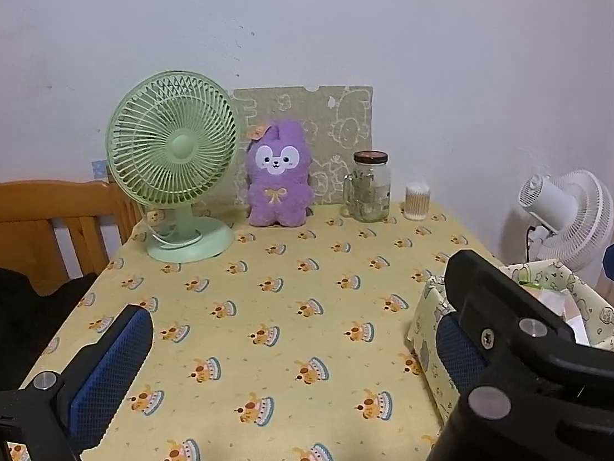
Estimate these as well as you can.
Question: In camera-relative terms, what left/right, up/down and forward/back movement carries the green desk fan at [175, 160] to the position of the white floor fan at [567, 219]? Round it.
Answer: 88 cm right, then 10 cm down, then 19 cm forward

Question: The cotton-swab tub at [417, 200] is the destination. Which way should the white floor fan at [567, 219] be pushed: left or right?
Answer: left

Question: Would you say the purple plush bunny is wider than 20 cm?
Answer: no

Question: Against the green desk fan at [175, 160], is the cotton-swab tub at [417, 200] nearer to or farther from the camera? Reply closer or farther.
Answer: farther

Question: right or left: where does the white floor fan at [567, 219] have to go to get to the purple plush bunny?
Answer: left

